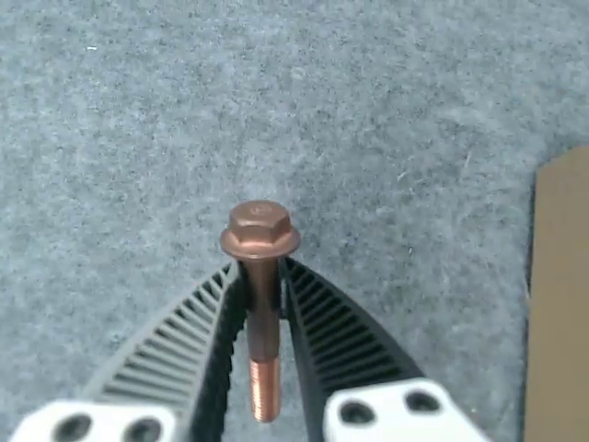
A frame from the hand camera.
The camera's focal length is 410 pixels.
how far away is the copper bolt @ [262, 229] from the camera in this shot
Roughly 10.5 cm.
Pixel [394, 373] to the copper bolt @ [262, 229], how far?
Roughly 4.5 cm.
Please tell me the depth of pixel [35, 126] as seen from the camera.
Roughly 18.7 cm.
